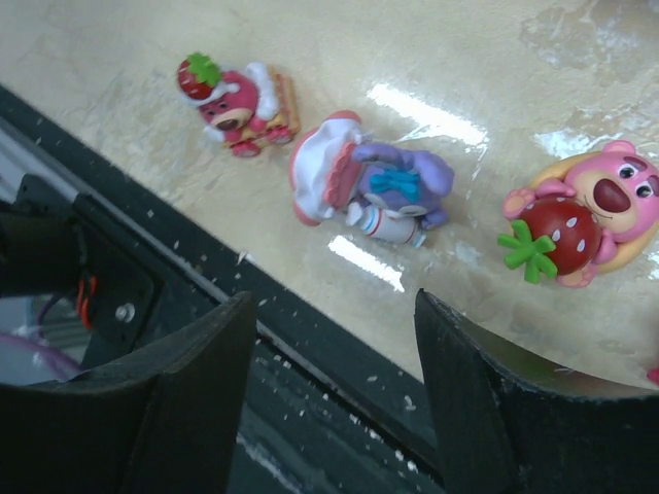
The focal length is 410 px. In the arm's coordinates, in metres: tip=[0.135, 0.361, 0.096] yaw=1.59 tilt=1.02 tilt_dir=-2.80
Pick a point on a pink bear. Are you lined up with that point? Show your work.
Pink bear: pixel (614, 182)
Where the gripper would land if it went straight down: (405, 294)
Gap right in the picture ≈ 0.094 m
Gap up in the picture ≈ 0.044 m
Picture right, in the arm's axes = (cos(yaw), sin(yaw)) = (cos(1.59), sin(1.59)) = (-0.019, 1.000)
Picture up, in the arm's axes = (-sin(yaw), cos(yaw)) = (-1.000, -0.019)
Move = gap right × picture right + gap up × picture up = 0.094 × (-0.019, 1.000) + 0.044 × (-1.000, -0.019) = (-0.046, 0.093) m
Target = tip + move = (0.135, 0.361) + (-0.046, 0.093) = (0.089, 0.454) m
Length of the move = √((-0.046)² + 0.093²) = 0.104 m
Lined up (within 0.02 m)? 0.104 ≥ 0.02, so no
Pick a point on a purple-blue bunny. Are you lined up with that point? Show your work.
Purple-blue bunny: pixel (406, 182)
Where the gripper would land if it went straight down: (405, 294)
Gap right in the picture ≈ 0.022 m
Gap up in the picture ≈ 0.047 m
Picture right, in the arm's axes = (cos(yaw), sin(yaw)) = (cos(1.59), sin(1.59)) = (-0.019, 1.000)
Picture up, in the arm's axes = (-sin(yaw), cos(yaw)) = (-1.000, -0.019)
Move = gap right × picture right + gap up × picture up = 0.022 × (-0.019, 1.000) + 0.047 × (-1.000, -0.019) = (-0.047, 0.021) m
Target = tip + move = (0.135, 0.361) + (-0.047, 0.021) = (0.088, 0.382) m
Length of the move = √((-0.047)² + 0.021²) = 0.051 m
Lined up (within 0.02 m)? 0.051 ≥ 0.02, so no
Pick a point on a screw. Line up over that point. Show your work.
Screw: pixel (125, 313)
Where the gripper would land if it went straight down: (405, 294)
Gap right in the picture ≈ -0.218 m
Gap up in the picture ≈ -0.019 m
Picture right, in the arm's axes = (cos(yaw), sin(yaw)) = (cos(1.59), sin(1.59)) = (-0.019, 1.000)
Picture up, in the arm's axes = (-sin(yaw), cos(yaw)) = (-1.000, -0.019)
Move = gap right × picture right + gap up × picture up = -0.218 × (-0.019, 1.000) + (-0.019) × (-1.000, -0.019) = (0.023, -0.218) m
Target = tip + move = (0.135, 0.361) + (0.023, -0.218) = (0.158, 0.143) m
Length of the move = √(0.023² + (-0.218)²) = 0.219 m
Lined up before the move (within 0.02 m)? 0.219 ≥ 0.02, so no
